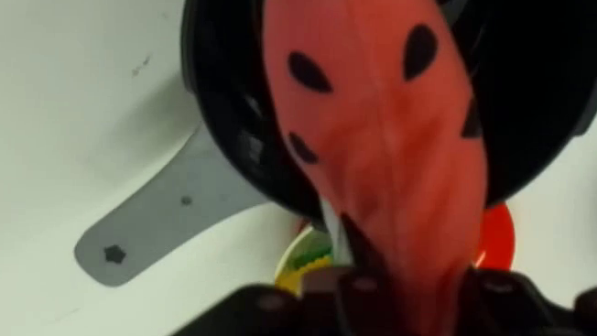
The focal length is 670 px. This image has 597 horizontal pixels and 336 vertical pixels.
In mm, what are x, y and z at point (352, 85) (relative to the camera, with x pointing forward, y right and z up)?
(144, 11, 18)

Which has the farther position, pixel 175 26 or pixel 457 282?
pixel 175 26

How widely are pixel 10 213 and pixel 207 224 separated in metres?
0.129

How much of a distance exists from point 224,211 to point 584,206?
18.1 centimetres

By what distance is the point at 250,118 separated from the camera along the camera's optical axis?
214 millimetres

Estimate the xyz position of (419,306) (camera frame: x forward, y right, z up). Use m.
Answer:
(0.134, 0.024, -0.027)

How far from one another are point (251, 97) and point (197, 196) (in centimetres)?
4.0

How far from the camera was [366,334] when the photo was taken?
10.5 cm

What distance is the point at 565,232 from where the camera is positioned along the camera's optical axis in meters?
0.324

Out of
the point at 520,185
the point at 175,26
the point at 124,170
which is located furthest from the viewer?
the point at 124,170

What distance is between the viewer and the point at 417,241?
13.7 centimetres

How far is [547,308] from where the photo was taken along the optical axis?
12.8cm

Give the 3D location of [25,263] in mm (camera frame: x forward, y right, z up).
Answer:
(322, -134, -47)

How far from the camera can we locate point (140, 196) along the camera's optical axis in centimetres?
22.7

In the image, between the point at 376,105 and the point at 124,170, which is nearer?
the point at 376,105

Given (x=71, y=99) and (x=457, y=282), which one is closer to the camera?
(x=457, y=282)

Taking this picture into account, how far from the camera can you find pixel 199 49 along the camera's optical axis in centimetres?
19.7

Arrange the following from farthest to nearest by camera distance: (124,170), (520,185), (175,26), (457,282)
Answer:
1. (124,170)
2. (175,26)
3. (520,185)
4. (457,282)

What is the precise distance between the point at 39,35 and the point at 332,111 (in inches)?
6.91

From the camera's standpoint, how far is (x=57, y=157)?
11.71 inches

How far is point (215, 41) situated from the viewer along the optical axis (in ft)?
0.653

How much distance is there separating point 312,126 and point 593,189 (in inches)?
8.30

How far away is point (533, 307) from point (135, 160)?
0.213m
